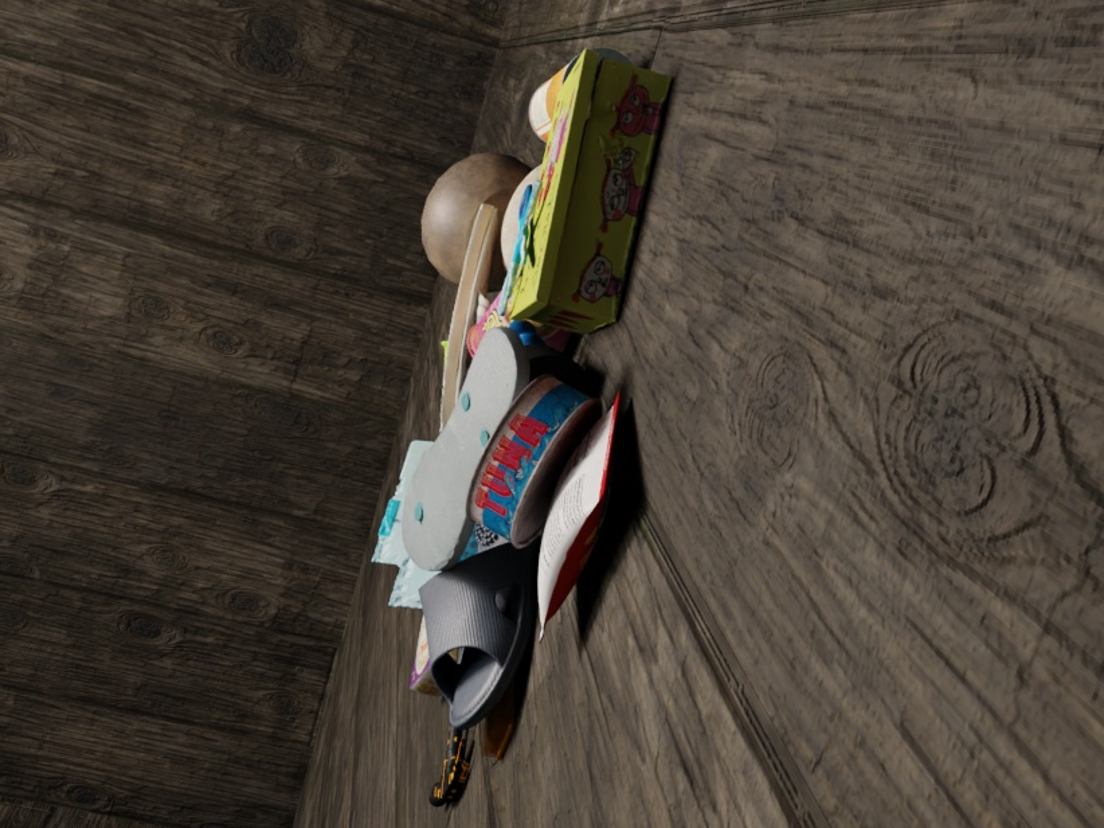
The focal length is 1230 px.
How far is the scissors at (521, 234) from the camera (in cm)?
109.9
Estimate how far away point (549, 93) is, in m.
1.214
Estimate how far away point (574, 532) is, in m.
0.880
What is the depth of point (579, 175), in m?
1.029
